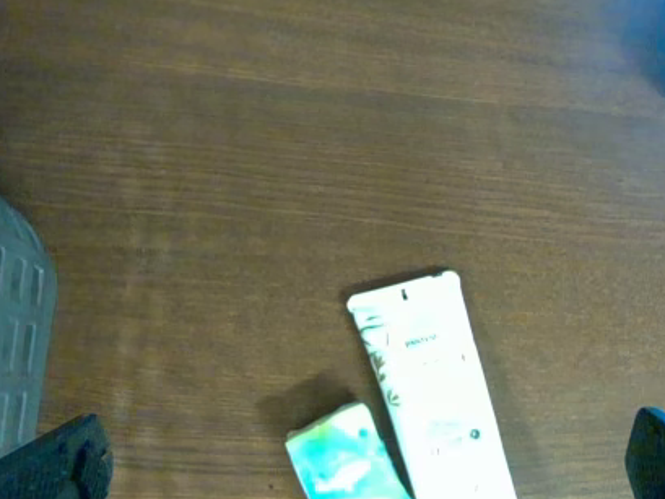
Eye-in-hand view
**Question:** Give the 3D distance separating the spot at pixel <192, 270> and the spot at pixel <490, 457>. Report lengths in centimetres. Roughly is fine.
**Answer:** Approx. 22 centimetres

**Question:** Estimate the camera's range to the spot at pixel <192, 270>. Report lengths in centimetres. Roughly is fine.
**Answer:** Approx. 36 centimetres

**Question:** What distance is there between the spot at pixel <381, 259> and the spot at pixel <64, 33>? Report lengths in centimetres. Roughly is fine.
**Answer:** Approx. 28 centimetres

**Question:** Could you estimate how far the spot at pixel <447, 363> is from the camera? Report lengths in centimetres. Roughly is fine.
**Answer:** Approx. 32 centimetres

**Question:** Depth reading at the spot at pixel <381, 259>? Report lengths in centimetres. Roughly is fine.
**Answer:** Approx. 36 centimetres

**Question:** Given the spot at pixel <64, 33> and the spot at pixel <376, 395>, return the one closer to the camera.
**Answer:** The spot at pixel <376, 395>

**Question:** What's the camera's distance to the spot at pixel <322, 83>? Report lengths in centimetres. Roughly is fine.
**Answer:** Approx. 39 centimetres

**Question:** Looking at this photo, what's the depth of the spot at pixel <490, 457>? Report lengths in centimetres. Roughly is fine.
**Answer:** Approx. 31 centimetres

